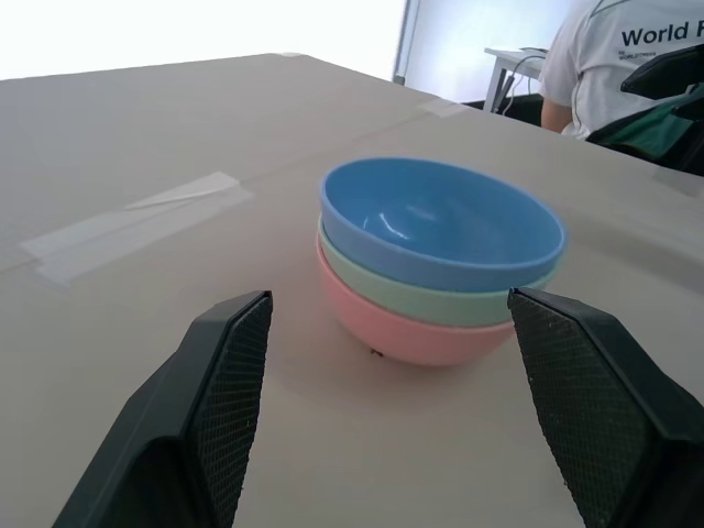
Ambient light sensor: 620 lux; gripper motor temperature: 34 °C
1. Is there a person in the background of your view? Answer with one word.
Yes
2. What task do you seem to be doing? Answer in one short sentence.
I seem to be stacking or unstacking bowls on a table.
3. From this vantage point, how far off is the pink bowl near (425, 330)? A rough figure will do. Answer in a sentence.
The z-distance from the camera to the pink bowl near (425, 330) is 20 centimetres.
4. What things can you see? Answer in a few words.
Three nested bowls, a table, tape, gripper fingers, a person in a white shirt.
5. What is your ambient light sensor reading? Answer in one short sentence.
My ambient light sensor reads 620 lux.
